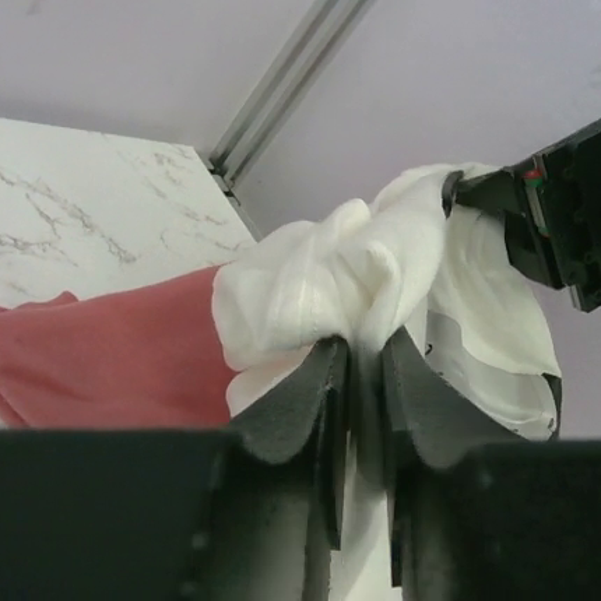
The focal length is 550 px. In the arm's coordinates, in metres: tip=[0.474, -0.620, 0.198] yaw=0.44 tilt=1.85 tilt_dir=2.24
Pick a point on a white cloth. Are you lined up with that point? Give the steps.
White cloth: at (380, 266)
Where the gripper would land if lowered vertically: (364, 336)
Error right in the image ≈ -0.009 m (measured parallel to the ground, though from here the point appears right of the landing spot)
Error up in the image ≈ 0.003 m
Image right, in the arm's axes = (cos(yaw), sin(yaw)) = (cos(0.44), sin(0.44)) = (0.905, 0.426)
Image up, in the arm's axes = (-sin(yaw), cos(yaw)) = (-0.426, 0.905)
Move = error right × image right + error up × image up = -0.009 × (0.905, 0.426) + 0.003 × (-0.426, 0.905) = (-0.009, -0.001) m
New position = tip + move = (0.474, -0.620) + (-0.009, -0.001) = (0.465, -0.621) m
Length of the move = √((-0.009)² + (-0.001)²) = 0.009 m
Lined up (within 0.02 m)? 0.009 < 0.02, so yes
